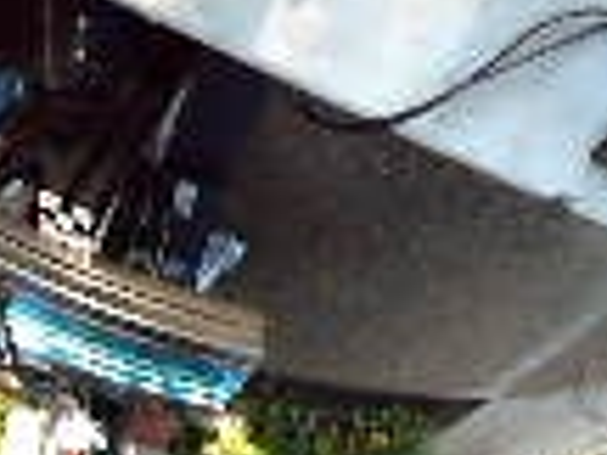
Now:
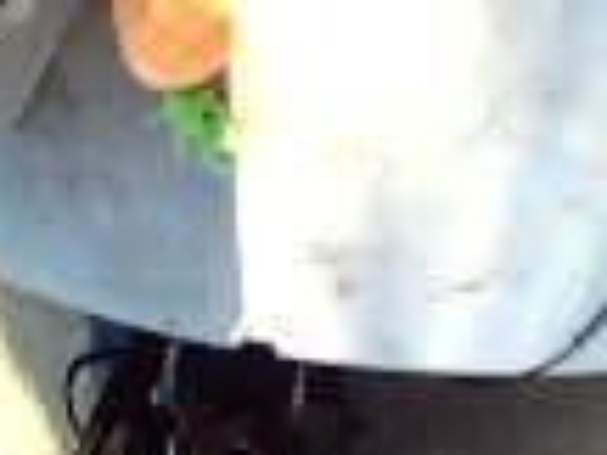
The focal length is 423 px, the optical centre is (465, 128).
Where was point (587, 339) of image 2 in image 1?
[465, 93]
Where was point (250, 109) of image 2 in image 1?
out of view
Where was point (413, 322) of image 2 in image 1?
out of view
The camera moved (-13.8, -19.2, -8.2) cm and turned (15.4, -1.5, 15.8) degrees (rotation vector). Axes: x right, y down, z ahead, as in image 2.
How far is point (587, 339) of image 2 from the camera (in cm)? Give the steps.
Match in image 1: (465, 93)
Lens distortion: too large to triangulate
Depth: about 51.9 cm
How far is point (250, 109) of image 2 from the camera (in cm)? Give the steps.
Match in image 1: out of view, so can't triangulate
Depth: about 31.8 cm
